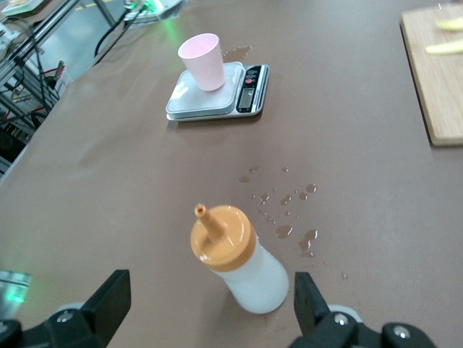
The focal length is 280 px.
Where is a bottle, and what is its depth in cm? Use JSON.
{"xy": [226, 244], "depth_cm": 21.9}
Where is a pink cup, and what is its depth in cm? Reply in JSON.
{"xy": [200, 52], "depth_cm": 51.5}
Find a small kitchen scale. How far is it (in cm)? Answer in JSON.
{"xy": [240, 98], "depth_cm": 54.2}
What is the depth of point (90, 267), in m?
0.445
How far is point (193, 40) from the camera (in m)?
0.525
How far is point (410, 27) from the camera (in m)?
0.521
